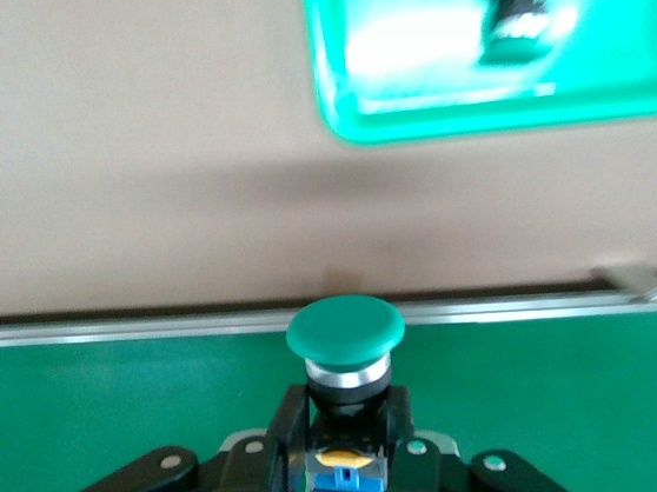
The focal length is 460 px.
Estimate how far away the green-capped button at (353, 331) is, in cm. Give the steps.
Real size ≈ 3.8 cm
Opposite edges: (287, 331), (404, 331)
Size in pixels = 404 − 287 = 117 px
Distance from the camera = focal length × real size ÷ size in pixels = 460 × 3.8 ÷ 117 = 14.9 cm
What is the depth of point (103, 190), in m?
0.323
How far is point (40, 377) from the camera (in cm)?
29.0
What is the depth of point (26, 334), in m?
0.286
